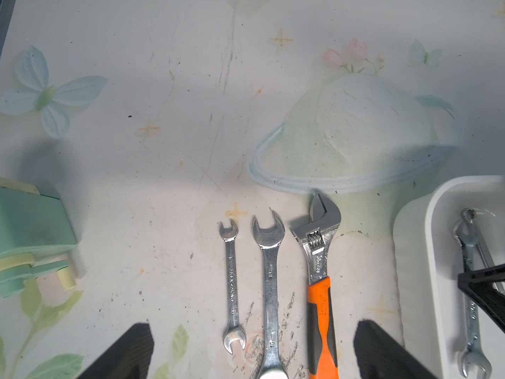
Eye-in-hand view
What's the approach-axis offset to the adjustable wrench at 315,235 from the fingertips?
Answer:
0.144 metres
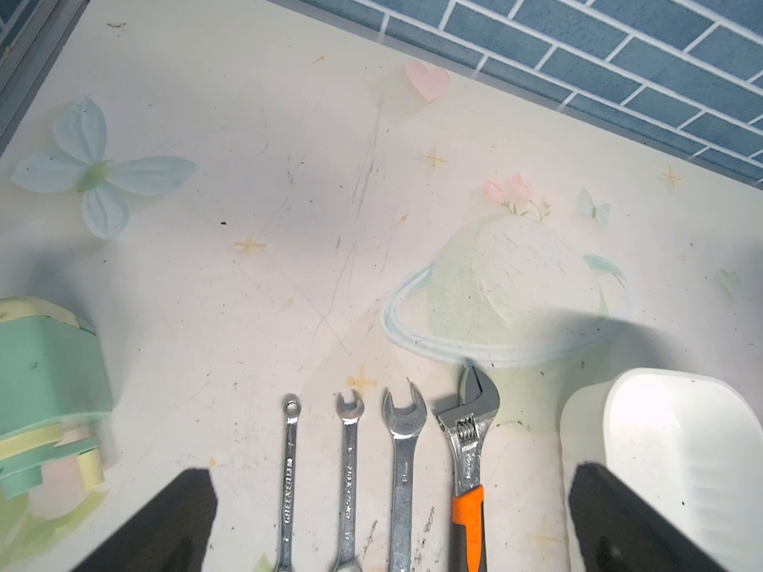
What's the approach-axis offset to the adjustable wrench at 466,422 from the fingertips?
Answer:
0.152 metres
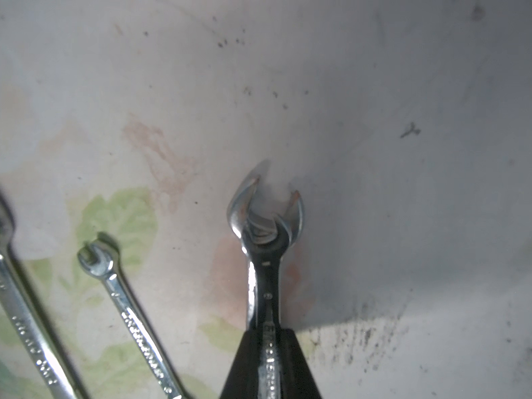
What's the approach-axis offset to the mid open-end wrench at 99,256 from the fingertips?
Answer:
0.010 metres
